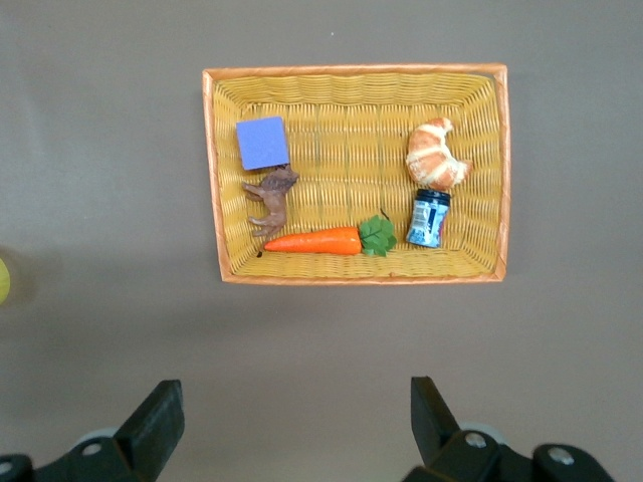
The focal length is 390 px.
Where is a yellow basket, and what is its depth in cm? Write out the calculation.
Location: (352, 115)
Edge pixels: (210, 177), (510, 172)
Size in pixels = √((510 − 210)² + (177 − 172)²) = 300 px
Actual size ≈ 39.5 cm
Distance from the camera = focal length × actual size / size in pixels = 390 × 39.5 / 300 = 51.4 cm
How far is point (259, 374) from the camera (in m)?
0.61
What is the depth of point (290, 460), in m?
0.64
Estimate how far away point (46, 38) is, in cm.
55.1
